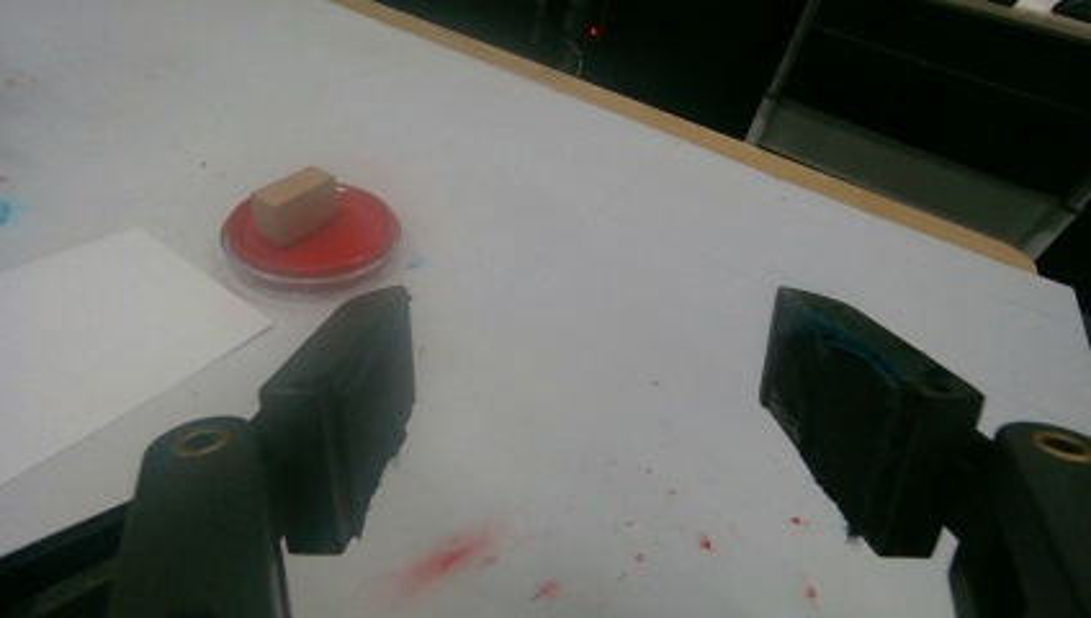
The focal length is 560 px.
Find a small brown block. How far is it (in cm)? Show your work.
Pixel: (294, 202)
Opposite edges: (257, 225), (335, 186)
Size in pixels = sqrt((335 - 257)^2 + (225 - 186)^2) = 87 px
True size: about 3.9 cm
Distance from the camera = focal length * true size / size in pixels = 560 * 3.9 / 87 = 25.1 cm
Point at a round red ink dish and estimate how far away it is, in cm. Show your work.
Pixel: (346, 251)
Opposite edges: (226, 254), (396, 226)
Size in pixels = sqrt((396 - 226)^2 + (254 - 226)^2) = 172 px
True size: about 7.5 cm
Distance from the camera = focal length * true size / size in pixels = 560 * 7.5 / 172 = 24.4 cm
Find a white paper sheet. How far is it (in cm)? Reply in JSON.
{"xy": [119, 320], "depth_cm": 22.3}
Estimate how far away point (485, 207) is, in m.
0.331
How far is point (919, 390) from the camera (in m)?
0.066
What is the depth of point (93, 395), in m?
0.196
